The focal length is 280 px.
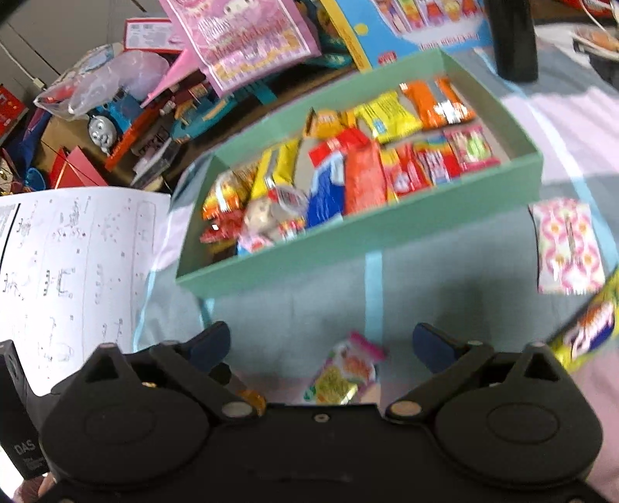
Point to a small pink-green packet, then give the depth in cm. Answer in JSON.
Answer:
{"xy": [344, 372], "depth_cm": 20.5}

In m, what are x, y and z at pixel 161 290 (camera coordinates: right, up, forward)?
(-0.258, -0.059, 0.412)

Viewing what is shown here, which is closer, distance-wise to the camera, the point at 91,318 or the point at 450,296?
the point at 450,296

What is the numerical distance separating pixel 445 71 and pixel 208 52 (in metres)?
0.38

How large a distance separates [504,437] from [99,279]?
57.9 centimetres

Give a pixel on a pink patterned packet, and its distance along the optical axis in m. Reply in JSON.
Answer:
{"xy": [567, 244], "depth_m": 0.155}

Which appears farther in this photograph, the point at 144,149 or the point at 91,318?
the point at 144,149

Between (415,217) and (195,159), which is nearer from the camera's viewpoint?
(415,217)

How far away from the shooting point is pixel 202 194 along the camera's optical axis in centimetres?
37.4

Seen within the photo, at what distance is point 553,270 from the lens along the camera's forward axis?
0.16m

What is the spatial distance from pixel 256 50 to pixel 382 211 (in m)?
0.39

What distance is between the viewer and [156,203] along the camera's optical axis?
22.09 inches

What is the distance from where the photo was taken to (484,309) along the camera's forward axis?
0.596 ft

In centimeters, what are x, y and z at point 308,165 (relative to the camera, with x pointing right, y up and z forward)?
(-1.6, 11.6, 36.1)

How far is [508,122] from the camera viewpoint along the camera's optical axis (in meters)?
0.19

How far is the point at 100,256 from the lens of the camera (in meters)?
0.43

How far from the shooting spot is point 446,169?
22.7cm

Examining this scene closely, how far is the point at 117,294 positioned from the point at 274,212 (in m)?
0.36

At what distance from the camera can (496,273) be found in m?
0.19
